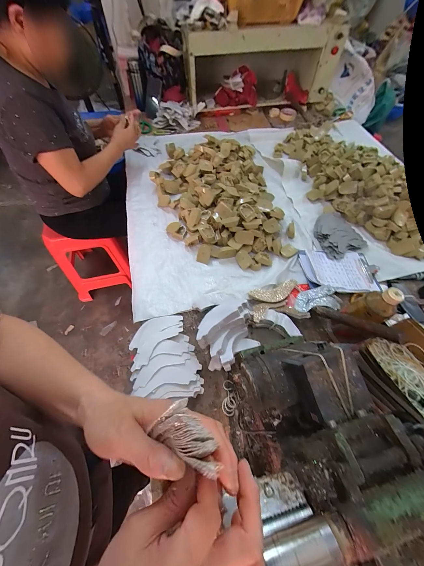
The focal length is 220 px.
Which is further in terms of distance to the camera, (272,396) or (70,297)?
(70,297)

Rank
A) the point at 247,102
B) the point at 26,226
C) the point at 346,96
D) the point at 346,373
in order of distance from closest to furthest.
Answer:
the point at 346,373 < the point at 247,102 < the point at 26,226 < the point at 346,96

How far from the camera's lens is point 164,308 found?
0.59 meters

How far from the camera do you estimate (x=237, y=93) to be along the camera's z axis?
1.18 metres

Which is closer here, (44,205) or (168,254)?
(168,254)

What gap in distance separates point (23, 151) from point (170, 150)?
56.4 centimetres

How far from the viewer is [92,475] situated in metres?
0.32

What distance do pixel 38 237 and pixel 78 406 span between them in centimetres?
175.7

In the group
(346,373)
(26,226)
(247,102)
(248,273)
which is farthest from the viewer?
(26,226)

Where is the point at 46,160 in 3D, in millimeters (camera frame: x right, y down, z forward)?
(-473, -351, 628)

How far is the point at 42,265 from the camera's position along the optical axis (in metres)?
1.46

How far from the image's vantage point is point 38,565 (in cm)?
17.5

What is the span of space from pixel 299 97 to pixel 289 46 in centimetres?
22.6

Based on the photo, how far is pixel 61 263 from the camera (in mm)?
1100

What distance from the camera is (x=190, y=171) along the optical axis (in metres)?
0.87

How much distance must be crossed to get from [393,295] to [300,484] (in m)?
0.38

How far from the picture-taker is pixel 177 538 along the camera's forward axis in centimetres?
14.1

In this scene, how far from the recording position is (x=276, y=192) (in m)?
0.89

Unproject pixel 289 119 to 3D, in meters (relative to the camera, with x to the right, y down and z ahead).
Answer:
(0.454, -0.955, 1.283)

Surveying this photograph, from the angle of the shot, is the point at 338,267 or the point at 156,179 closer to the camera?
the point at 338,267

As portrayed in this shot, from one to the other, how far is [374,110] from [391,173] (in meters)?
1.79

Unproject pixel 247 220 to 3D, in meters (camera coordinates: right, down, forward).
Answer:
(0.112, -0.194, 0.683)

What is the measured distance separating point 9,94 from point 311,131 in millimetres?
1120
